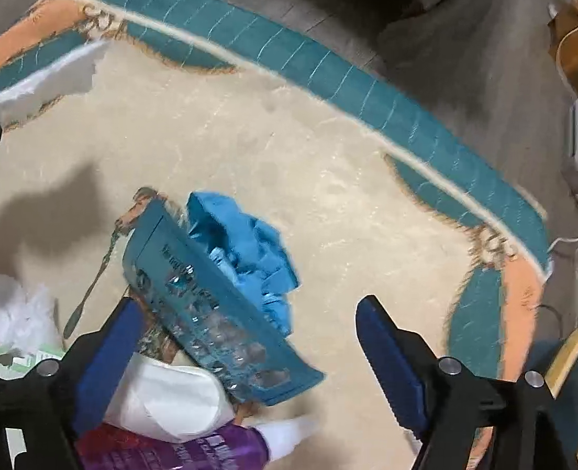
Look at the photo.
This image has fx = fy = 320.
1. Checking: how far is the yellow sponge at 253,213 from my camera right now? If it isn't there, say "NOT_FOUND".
NOT_FOUND
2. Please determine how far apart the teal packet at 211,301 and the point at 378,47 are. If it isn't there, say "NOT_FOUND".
approx. 59.4 cm
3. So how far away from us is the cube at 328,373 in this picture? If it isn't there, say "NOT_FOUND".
NOT_FOUND
